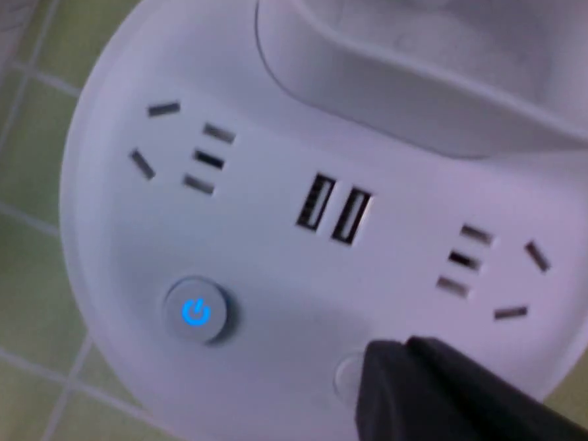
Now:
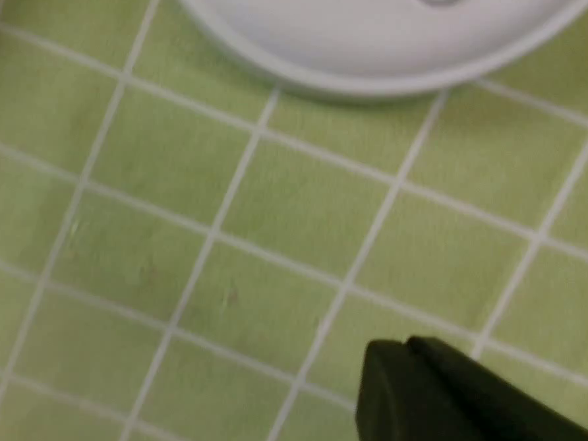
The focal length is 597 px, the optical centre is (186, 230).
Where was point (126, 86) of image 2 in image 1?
[72, 391]
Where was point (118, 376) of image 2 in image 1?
out of view
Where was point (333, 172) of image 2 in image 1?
out of view
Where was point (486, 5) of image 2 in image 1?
hidden
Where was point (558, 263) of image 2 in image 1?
out of view
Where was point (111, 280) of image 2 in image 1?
out of view
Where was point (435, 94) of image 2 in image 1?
hidden
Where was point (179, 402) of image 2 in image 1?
out of view
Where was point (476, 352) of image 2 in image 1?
out of view
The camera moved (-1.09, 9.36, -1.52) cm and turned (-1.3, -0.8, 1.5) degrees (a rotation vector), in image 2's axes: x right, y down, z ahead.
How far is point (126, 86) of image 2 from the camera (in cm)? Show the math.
Same point in image 1: (72, 391)
Lens distortion: small
Without the rotation = (72, 391) rotated by (1.3, 0.8, -1.5) degrees = (85, 379)
Disparity in y = 379 - 86 = 293 px
Pixels from centre = 379 - 230 = 149 px
Depth = (focal length × move down - pixels from centre × move ahead) / disparity = (597 × 9.36 - 149 × (-1.52)) / 293 = (5587.92 - (-226.48)) / 293 = 5814.4 / 293 = 19.8 cm
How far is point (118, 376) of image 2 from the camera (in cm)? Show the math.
Same point in image 1: out of view, so can't triangulate
Depth by eye ≈ 21.5 cm
